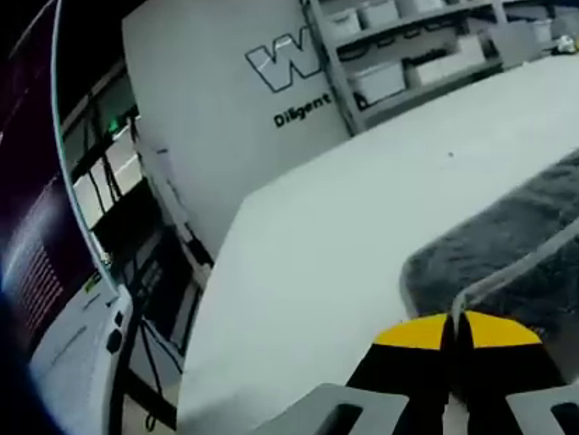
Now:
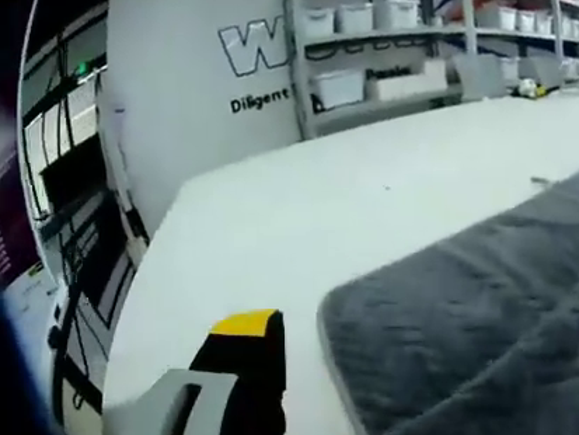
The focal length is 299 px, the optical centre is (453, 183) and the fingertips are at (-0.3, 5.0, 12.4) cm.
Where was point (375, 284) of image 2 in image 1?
[454, 244]
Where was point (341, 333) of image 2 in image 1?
[428, 295]
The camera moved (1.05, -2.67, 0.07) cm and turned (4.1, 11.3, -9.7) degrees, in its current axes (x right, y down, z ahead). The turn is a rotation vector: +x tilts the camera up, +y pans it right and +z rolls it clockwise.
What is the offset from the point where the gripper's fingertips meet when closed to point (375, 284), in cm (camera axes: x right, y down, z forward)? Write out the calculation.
In image 1: (454, 244)
Lens distortion: too large to triangulate
Depth: about 25.8 cm
Right of the camera: about -7.2 cm
Down from the camera: about 9.3 cm
From the fingertips = (right, down, depth) - fingertips = (-7.2, 9.3, 25.8) - (-0.3, 5.0, 12.4) = (-6.9, 4.3, 13.4) cm
Would the fingertips close on that exact spot? no
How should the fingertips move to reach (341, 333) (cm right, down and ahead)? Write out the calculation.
In image 1: (428, 295)
Lens distortion: too large to triangulate
Depth: about 20.1 cm
Right of the camera: about -8.8 cm
Down from the camera: about 11.7 cm
From the fingertips = (right, down, depth) - fingertips = (-8.8, 11.7, 20.1) - (-0.3, 5.0, 12.4) = (-8.5, 6.7, 7.7) cm
Would the fingertips close on that exact spot? no
